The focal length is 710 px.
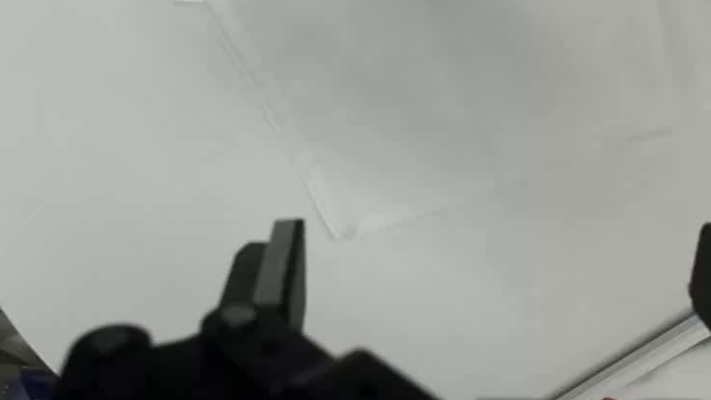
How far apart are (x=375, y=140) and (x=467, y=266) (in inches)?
5.85

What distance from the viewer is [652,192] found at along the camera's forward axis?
54.9 cm

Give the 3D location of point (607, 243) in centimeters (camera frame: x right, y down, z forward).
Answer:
(20.6, 3.5, 58.0)

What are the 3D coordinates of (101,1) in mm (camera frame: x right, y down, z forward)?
(-162, -127, 450)

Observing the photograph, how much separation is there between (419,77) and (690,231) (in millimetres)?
268

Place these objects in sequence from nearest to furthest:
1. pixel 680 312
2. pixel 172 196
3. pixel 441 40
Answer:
pixel 441 40, pixel 172 196, pixel 680 312

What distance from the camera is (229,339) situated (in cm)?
11.3

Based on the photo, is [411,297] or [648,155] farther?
[411,297]

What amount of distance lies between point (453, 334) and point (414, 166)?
192mm

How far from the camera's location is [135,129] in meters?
0.507

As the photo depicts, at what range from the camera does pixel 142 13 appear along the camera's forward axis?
1.490 ft

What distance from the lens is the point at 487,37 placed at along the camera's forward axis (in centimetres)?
46.6

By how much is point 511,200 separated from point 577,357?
0.675 ft

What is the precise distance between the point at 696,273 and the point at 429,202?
39.0cm

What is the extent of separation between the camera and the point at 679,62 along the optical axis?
0.480 m

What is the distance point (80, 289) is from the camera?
60.3cm

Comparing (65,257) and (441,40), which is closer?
(441,40)

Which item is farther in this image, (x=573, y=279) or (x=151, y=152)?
(x=573, y=279)

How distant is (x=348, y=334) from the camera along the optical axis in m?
0.642

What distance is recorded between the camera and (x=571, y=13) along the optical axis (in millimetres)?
457

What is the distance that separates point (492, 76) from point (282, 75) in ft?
0.473

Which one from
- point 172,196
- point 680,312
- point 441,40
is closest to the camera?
point 441,40

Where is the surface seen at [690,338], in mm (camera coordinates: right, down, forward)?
(300, 124, 639)
